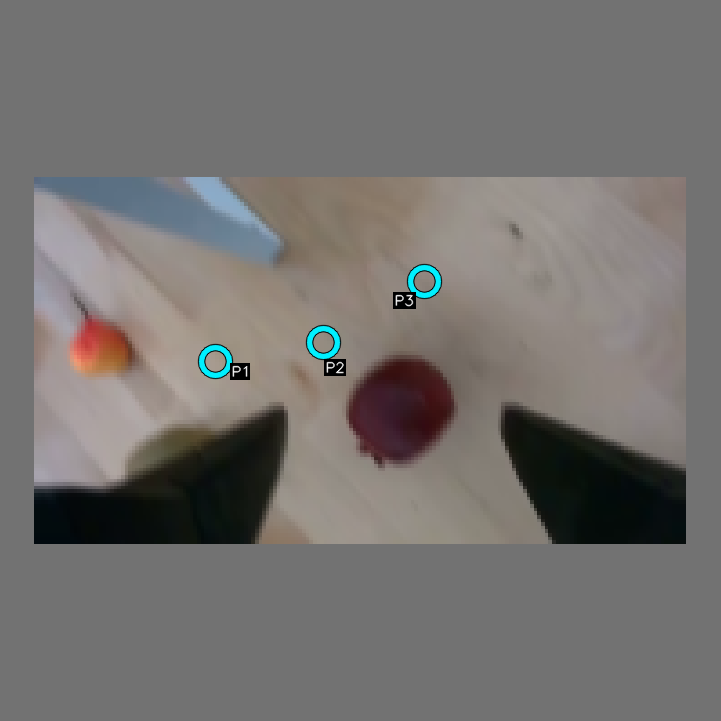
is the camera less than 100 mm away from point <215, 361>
No.
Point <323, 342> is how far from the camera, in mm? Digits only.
182
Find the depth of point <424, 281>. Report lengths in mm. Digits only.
163
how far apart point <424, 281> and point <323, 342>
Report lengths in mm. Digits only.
62
